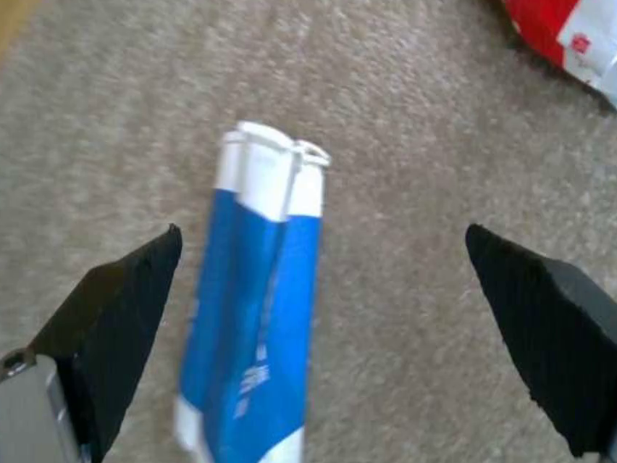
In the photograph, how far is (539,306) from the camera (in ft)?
0.30

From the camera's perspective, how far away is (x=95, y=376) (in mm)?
74

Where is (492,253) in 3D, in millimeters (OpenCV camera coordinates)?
(58, 5, 112)

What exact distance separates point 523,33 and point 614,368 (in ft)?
0.60

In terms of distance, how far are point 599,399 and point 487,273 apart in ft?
0.14

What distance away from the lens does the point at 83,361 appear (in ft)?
0.23

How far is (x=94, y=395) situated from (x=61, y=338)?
0.01 meters

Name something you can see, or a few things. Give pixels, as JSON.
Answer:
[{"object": "floor", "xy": [421, 124]}, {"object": "red paper", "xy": [580, 31]}, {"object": "blue-white tube", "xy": [261, 298]}]

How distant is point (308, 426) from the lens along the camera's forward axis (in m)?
0.20

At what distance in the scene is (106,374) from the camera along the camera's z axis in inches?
3.08

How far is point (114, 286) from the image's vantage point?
0.284 feet

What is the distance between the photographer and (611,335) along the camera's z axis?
0.239 feet

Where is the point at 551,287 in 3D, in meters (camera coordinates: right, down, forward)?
(0.060, 0.010, 0.088)

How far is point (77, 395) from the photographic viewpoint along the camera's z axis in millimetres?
69
